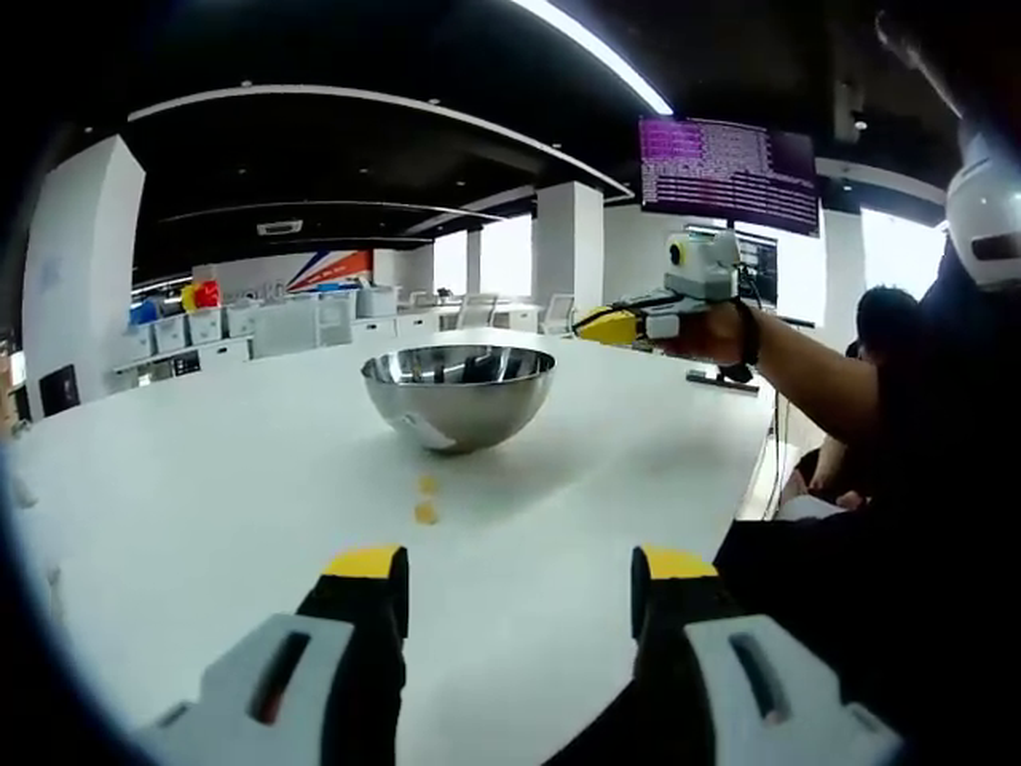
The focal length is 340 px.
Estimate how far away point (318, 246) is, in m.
5.866
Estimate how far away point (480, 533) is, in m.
0.220
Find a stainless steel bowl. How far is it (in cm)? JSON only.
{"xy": [458, 394], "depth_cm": 25.9}
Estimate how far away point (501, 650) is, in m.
0.129
